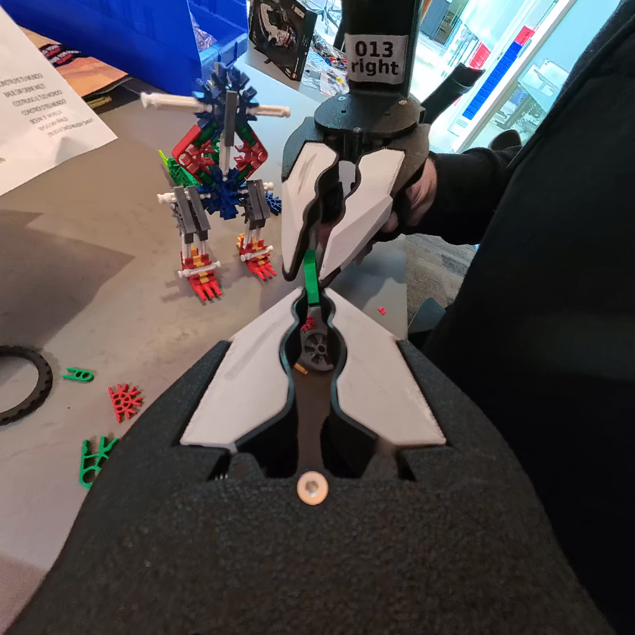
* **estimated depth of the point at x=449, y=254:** 232.8 centimetres.
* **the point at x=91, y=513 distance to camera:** 5.1 centimetres.
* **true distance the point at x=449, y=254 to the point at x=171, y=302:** 253.1 centimetres.
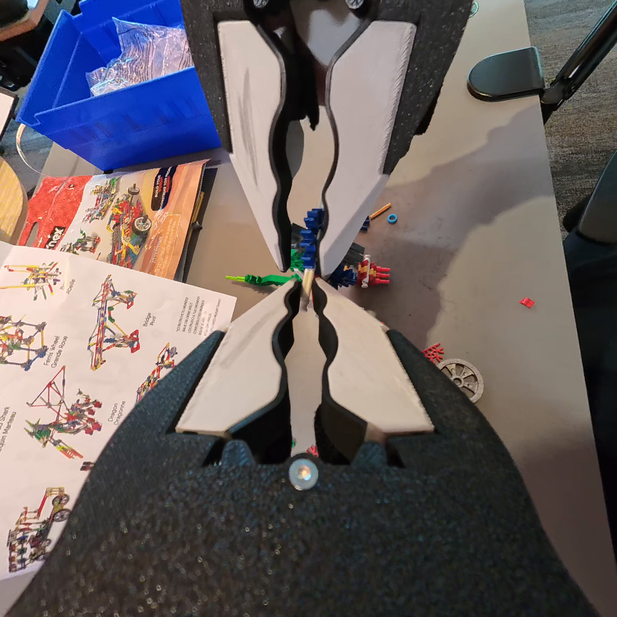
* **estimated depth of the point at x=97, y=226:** 38.0 centimetres.
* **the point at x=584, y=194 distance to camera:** 111.8 centimetres.
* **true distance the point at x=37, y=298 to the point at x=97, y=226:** 29.0 centimetres.
